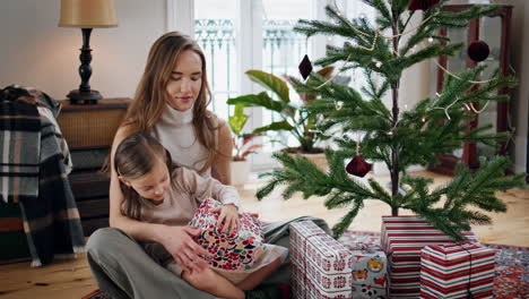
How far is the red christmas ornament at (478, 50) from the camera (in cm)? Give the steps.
Endpoints: (467, 51), (490, 51)
Real size ≈ 7.2 cm
Size in the image = 490 - 467 = 23 px
Focal length ≈ 650 px
Distance = focal length * real size / size in the image = 650 * 7.2 / 23 = 203.5 cm
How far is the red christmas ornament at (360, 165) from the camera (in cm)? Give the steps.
Endpoints: (349, 161), (367, 174)
Real size ≈ 6.6 cm
Size in the image = sqrt((367 - 349)^2 + (174 - 161)^2) = 22 px
Distance = focal length * real size / size in the image = 650 * 6.6 / 22 = 195.0 cm
